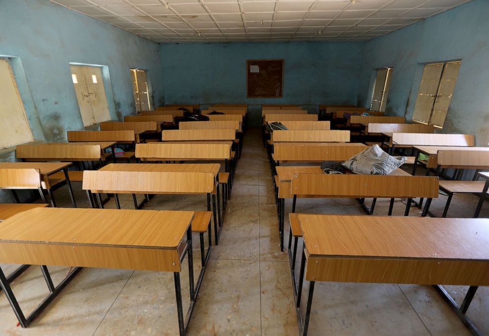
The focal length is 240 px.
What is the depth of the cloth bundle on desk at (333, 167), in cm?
238.5
